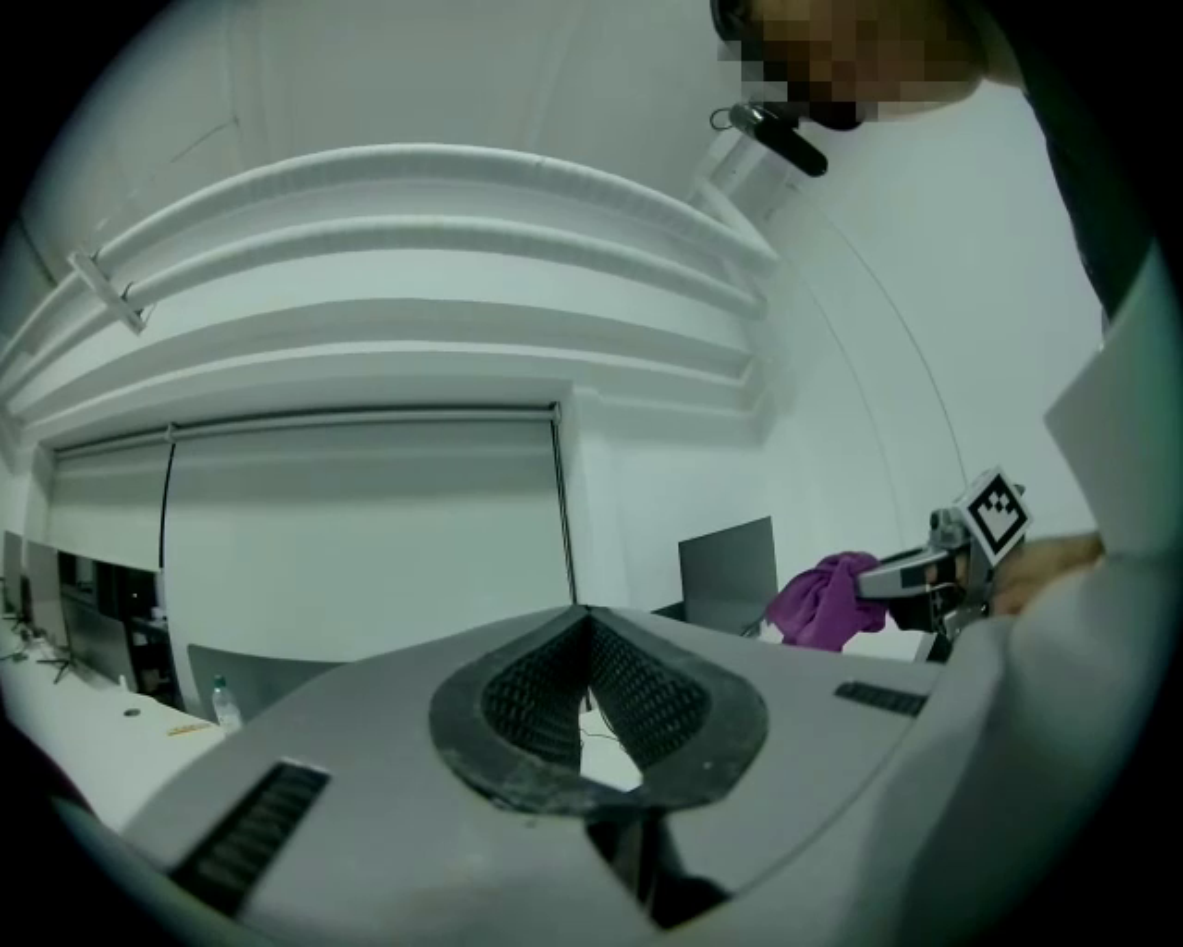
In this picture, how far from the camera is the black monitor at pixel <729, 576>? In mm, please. Roughly 744 millimetres
